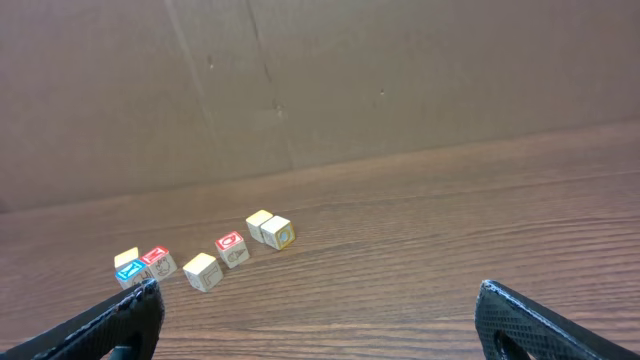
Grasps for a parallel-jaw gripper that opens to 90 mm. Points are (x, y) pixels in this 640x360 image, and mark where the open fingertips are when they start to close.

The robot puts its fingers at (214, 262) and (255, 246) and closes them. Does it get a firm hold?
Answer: Yes

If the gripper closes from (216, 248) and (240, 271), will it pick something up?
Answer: Yes

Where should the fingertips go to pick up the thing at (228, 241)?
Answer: [[213, 251], [257, 259]]

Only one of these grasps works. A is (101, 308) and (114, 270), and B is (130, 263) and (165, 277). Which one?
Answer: B

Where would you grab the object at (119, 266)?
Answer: [[113, 292], [177, 254]]

